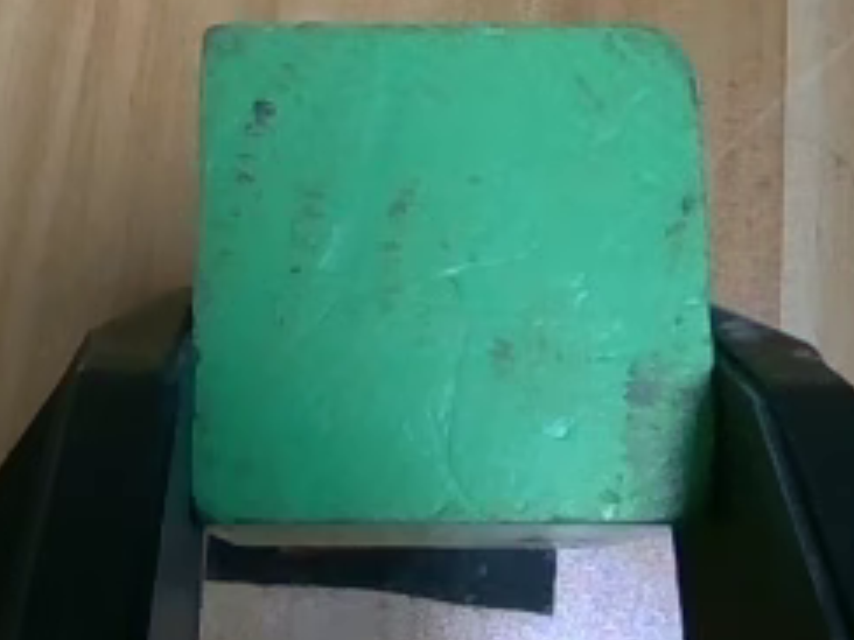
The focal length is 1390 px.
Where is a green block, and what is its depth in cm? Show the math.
Pixel: (453, 323)
Endpoints: (198, 274), (705, 279)
Size in the image = sqrt((705 - 198)^2 + (279 - 274)^2) = 507 px
Actual size: about 3.9 cm
Distance from the camera = focal length * actual size / size in the image = 1390 * 3.9 / 507 = 10.7 cm
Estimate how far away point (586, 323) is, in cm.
10.6
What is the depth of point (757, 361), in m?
0.106
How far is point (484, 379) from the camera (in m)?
0.105
